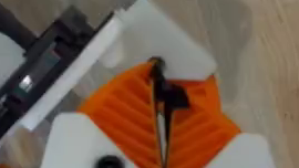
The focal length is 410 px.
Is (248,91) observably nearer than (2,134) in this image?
No

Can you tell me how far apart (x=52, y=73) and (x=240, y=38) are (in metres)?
0.229

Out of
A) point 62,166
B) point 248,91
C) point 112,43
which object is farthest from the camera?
point 248,91

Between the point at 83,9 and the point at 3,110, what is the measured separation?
19.3 cm

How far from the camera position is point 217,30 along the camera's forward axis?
37.7 cm

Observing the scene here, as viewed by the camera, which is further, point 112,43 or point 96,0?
point 96,0

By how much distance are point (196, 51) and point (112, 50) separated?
0.149 ft

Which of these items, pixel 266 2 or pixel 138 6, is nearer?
pixel 138 6

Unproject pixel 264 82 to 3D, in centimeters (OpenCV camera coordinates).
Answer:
(11.2, -0.2, 39.2)

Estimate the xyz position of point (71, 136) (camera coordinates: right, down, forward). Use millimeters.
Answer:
(-27, 18, 140)

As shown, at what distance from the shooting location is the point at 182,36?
0.206 metres

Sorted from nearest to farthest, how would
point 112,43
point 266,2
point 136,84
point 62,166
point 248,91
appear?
point 62,166 → point 136,84 → point 112,43 → point 266,2 → point 248,91

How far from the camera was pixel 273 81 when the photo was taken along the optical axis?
1.284ft

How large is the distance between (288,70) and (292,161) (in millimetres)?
101

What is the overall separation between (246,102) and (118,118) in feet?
0.870

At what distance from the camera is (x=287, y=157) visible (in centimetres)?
41.8

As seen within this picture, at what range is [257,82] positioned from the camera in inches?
15.44

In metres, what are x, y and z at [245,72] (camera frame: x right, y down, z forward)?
(0.092, -0.011, 0.390)

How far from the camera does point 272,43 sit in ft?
1.242

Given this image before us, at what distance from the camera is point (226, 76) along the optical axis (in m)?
0.392

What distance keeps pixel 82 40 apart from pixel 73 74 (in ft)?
0.068

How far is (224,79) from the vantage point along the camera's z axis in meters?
0.393

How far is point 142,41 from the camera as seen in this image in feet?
0.671
